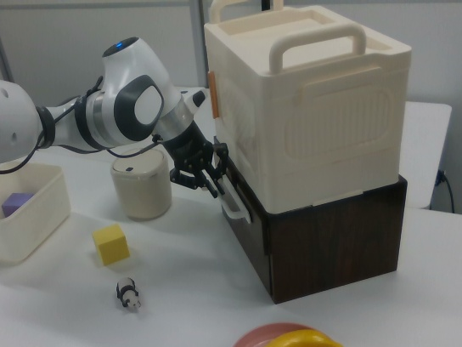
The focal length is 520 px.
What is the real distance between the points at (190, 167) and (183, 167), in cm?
1.6
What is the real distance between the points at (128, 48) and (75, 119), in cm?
14.3
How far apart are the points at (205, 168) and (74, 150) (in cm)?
25.4
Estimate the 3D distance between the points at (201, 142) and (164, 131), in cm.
8.2
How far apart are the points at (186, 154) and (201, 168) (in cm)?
6.5
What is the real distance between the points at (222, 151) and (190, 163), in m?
0.064
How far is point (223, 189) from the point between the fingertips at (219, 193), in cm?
1.8
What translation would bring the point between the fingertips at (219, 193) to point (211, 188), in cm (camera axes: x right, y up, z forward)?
-1.8, 1.0, -2.1
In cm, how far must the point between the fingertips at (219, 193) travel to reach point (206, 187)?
3.9
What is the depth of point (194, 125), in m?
0.944
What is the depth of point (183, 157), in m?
0.951
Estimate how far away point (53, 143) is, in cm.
83.1
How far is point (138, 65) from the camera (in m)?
0.831
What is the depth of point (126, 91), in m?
0.802
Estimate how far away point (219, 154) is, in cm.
98.7
